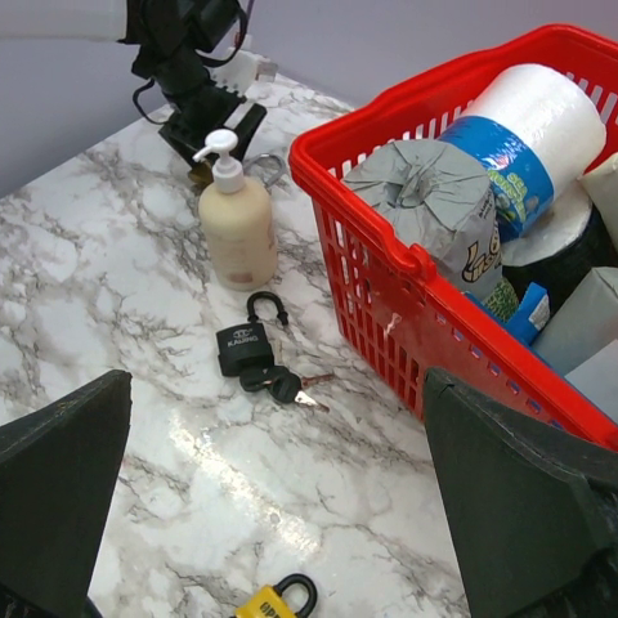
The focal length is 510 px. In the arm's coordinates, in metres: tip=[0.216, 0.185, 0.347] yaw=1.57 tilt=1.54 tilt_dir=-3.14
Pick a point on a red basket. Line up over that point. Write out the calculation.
Red basket: pixel (402, 316)
Where the gripper would land: (312, 585)
Offset right in the image ≈ 0.077 m
Offset up in the image ≈ 0.157 m
Image right, in the arm's axes = (cos(yaw), sin(yaw)) = (cos(1.57), sin(1.57)) = (0.001, 1.000)
Image up, in the arm's axes = (-sin(yaw), cos(yaw)) = (-1.000, 0.001)
Move = offset right × image right + offset up × image up = 0.077 × (0.001, 1.000) + 0.157 × (-1.000, 0.001) = (-0.157, 0.077) m
Target = tip + move = (0.216, 0.185) + (-0.157, 0.077) = (0.059, 0.262) m
Distance to move = √((-0.157)² + 0.077²) = 0.175 m
Lined up before the move (within 0.02 m)? 0.175 ≥ 0.02, so no
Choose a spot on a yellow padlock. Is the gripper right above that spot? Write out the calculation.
Yellow padlock: pixel (273, 592)
Where the gripper would land: (312, 585)
Offset right in the image ≈ -0.030 m
Offset up in the image ≈ -0.006 m
Image right, in the arm's axes = (cos(yaw), sin(yaw)) = (cos(1.57), sin(1.57)) = (0.001, 1.000)
Image up, in the arm's axes = (-sin(yaw), cos(yaw)) = (-1.000, 0.001)
Move = offset right × image right + offset up × image up = -0.030 × (0.001, 1.000) + (-0.006) × (-1.000, 0.001) = (0.006, -0.030) m
Target = tip + move = (0.216, 0.185) + (0.006, -0.030) = (0.222, 0.155) m
Distance to move = √(0.006² + (-0.030)²) = 0.031 m
Lined up (within 0.02 m)? 0.031 ≥ 0.02, so no
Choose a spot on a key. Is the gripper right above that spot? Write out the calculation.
Key: pixel (285, 389)
Where the gripper would land: (312, 585)
Offset right in the image ≈ -0.023 m
Offset up in the image ≈ 0.177 m
Image right, in the arm's axes = (cos(yaw), sin(yaw)) = (cos(1.57), sin(1.57)) = (0.001, 1.000)
Image up, in the arm's axes = (-sin(yaw), cos(yaw)) = (-1.000, 0.001)
Move = offset right × image right + offset up × image up = -0.023 × (0.001, 1.000) + 0.177 × (-1.000, 0.001) = (-0.177, -0.023) m
Target = tip + move = (0.216, 0.185) + (-0.177, -0.023) = (0.039, 0.162) m
Distance to move = √((-0.177)² + (-0.023)²) = 0.178 m
Lined up (within 0.02 m)? 0.178 ≥ 0.02, so no
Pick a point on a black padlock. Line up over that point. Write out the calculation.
Black padlock: pixel (245, 346)
Where the gripper would land: (312, 585)
Offset right in the image ≈ -0.063 m
Offset up in the image ≈ 0.220 m
Image right, in the arm's axes = (cos(yaw), sin(yaw)) = (cos(1.57), sin(1.57)) = (0.001, 1.000)
Image up, in the arm's axes = (-sin(yaw), cos(yaw)) = (-1.000, 0.001)
Move = offset right × image right + offset up × image up = -0.063 × (0.001, 1.000) + 0.220 × (-1.000, 0.001) = (-0.220, -0.063) m
Target = tip + move = (0.216, 0.185) + (-0.220, -0.063) = (-0.004, 0.122) m
Distance to move = √((-0.220)² + (-0.063)²) = 0.229 m
Lined up before the move (within 0.02 m)? 0.229 ≥ 0.02, so no
